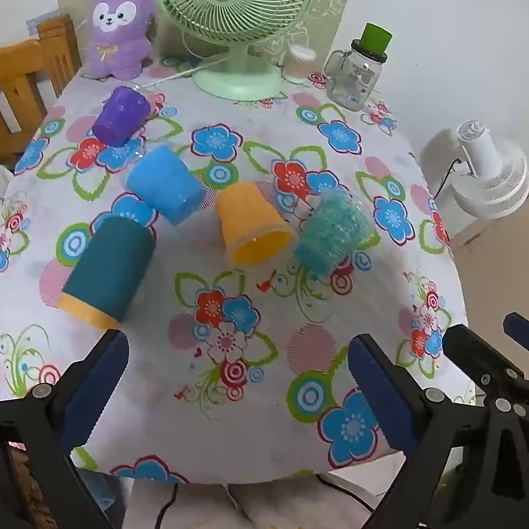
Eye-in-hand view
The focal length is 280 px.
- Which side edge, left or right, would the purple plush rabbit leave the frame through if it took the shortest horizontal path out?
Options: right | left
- left
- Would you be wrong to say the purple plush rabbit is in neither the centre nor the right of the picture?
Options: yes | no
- no
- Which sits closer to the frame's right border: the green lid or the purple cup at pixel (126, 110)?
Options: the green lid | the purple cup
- the green lid
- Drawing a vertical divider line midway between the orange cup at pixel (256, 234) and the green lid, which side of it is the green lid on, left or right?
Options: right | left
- right
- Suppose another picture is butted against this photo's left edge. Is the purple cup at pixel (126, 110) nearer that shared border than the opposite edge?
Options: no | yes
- yes
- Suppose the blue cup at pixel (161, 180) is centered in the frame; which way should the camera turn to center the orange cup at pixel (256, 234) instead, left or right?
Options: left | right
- right
